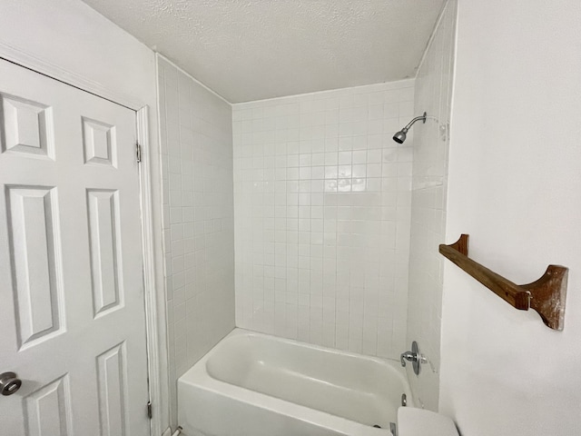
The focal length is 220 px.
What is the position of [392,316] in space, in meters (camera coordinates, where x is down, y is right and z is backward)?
(0.74, 0.77, -1.69)

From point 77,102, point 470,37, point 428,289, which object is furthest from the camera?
point 428,289

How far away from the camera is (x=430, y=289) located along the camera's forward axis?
1067 mm

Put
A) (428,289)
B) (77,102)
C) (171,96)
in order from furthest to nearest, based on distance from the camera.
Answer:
(171,96) > (428,289) > (77,102)

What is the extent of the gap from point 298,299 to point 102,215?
4.82 ft

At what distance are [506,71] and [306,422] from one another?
160 cm

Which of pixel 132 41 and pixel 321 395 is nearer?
pixel 132 41

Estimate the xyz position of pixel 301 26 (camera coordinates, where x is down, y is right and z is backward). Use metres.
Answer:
(-0.91, 0.05, -1.07)

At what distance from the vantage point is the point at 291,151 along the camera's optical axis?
72.9 inches

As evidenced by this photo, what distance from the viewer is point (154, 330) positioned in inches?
49.3

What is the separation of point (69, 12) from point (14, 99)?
431mm

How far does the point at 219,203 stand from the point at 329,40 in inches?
51.3

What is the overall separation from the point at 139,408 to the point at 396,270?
177cm

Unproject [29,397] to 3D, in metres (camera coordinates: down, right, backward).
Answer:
(0.63, -0.92, -0.79)

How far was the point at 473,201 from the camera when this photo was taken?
2.17ft

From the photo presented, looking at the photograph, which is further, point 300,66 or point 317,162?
point 317,162

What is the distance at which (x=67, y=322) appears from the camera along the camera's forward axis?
89 cm

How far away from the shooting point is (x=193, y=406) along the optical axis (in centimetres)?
140

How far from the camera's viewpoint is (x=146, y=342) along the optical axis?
1241 millimetres

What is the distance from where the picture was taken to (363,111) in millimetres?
1664

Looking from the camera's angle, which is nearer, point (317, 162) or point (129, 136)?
point (129, 136)

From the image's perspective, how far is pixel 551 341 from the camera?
13.5 inches

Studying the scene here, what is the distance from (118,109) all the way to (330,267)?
165 centimetres
